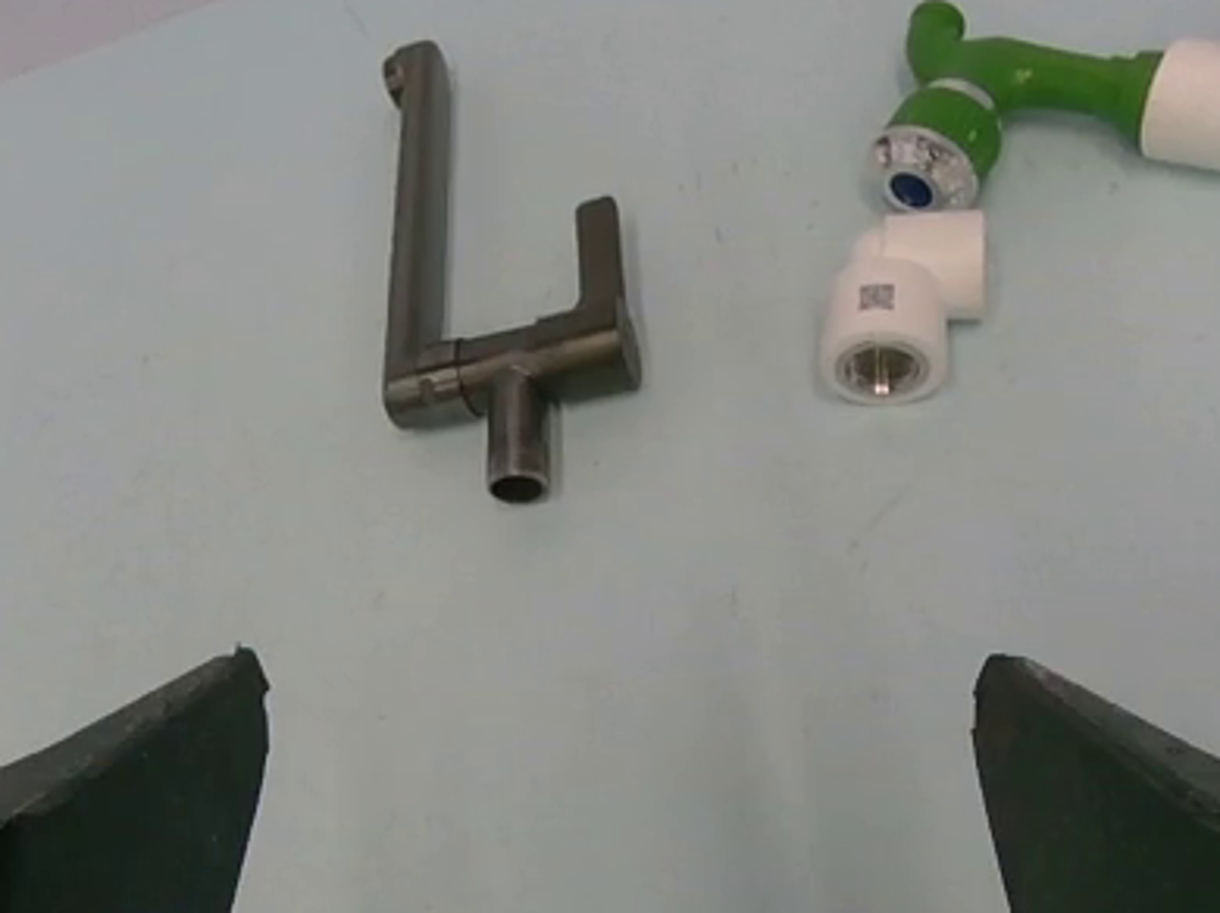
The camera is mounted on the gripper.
is the white elbow fitting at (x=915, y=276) narrow enough for a gripper opening of 0.022 m? Return a boolean.
false
i want the green faucet at (x=936, y=151) where the white elbow fitting at (x=915, y=276) is. how far left/right, up/down and forward/back in camera terms? Use meters. Count right and up and forward as positive.
(-0.01, -0.05, -0.03)
